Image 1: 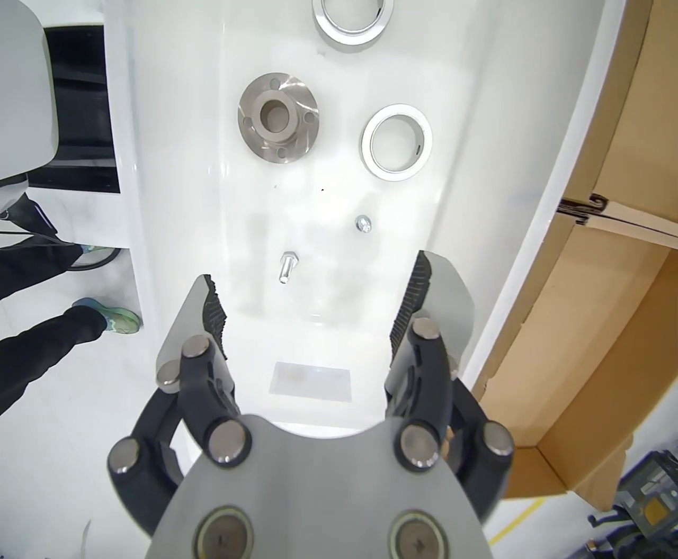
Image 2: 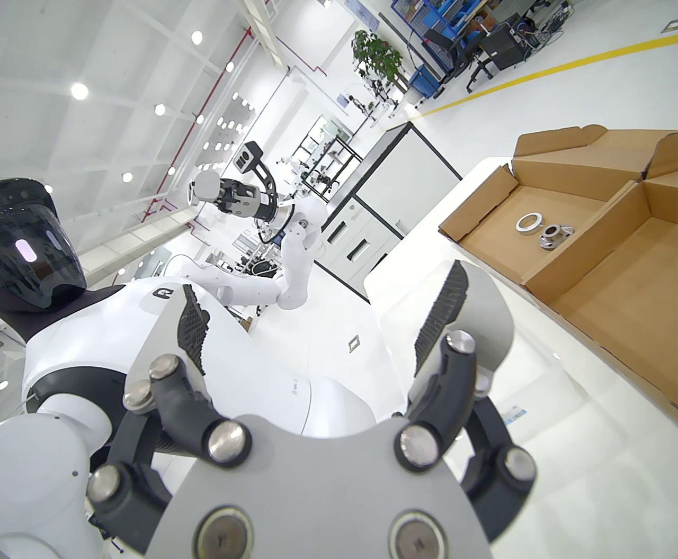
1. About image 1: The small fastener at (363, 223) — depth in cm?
21
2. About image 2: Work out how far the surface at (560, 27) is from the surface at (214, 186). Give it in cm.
403
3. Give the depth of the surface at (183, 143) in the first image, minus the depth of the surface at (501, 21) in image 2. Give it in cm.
-248
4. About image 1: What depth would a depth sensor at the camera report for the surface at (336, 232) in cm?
21
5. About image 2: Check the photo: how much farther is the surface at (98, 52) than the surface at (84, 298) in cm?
252
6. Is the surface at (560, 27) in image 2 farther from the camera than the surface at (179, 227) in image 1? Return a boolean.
true
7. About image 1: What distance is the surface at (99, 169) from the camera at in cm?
56
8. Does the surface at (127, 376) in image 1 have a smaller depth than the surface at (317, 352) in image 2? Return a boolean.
true
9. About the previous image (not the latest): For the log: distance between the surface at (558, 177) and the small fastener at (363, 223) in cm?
12
